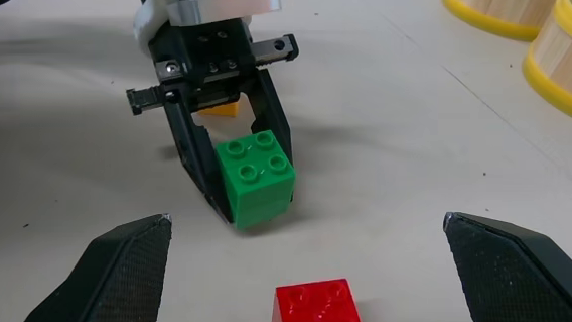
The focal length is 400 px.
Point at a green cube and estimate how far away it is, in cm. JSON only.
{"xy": [259, 174], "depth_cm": 18.5}
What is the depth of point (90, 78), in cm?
30.1
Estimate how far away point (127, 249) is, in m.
0.074
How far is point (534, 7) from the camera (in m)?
0.386
